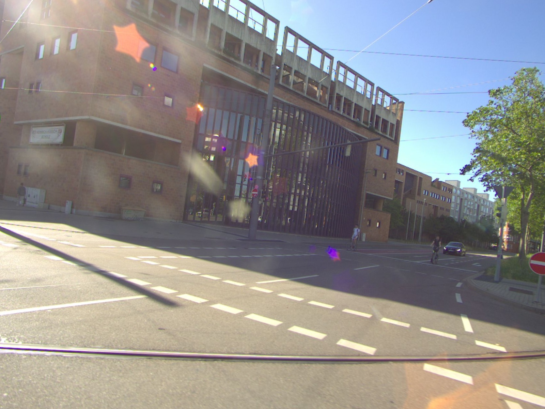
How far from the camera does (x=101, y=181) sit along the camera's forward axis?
23.9m

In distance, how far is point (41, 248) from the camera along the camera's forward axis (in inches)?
369

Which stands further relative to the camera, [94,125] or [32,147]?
[32,147]

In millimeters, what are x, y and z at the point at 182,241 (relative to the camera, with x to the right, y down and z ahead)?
(-4501, 1799, 16823)

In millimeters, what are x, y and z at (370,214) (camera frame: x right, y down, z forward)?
(13265, 1265, 45174)

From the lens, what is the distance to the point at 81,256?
8783 millimetres

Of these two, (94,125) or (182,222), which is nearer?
(94,125)

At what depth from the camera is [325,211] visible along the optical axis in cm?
3462

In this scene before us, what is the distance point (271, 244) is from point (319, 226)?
1300 centimetres

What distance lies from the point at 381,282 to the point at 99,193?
20.8 meters

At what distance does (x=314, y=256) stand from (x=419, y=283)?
588 cm

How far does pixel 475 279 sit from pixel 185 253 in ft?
38.7

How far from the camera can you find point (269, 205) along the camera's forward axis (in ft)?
122

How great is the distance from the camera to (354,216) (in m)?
44.0

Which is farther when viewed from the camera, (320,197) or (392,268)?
(320,197)

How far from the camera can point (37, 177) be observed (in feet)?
87.0

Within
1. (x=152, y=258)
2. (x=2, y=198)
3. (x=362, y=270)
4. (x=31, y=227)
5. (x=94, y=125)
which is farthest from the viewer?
(x=2, y=198)

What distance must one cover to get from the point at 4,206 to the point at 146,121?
1202 cm

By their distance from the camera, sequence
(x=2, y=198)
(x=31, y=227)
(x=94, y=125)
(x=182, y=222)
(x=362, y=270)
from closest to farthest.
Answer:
(x=362, y=270), (x=31, y=227), (x=94, y=125), (x=182, y=222), (x=2, y=198)

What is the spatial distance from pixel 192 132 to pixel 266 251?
15.4 meters

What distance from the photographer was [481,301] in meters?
8.98

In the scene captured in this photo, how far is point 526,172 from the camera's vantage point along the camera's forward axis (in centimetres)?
2443

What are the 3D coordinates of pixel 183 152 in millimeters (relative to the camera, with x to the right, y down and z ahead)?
(-7235, -4087, 27660)
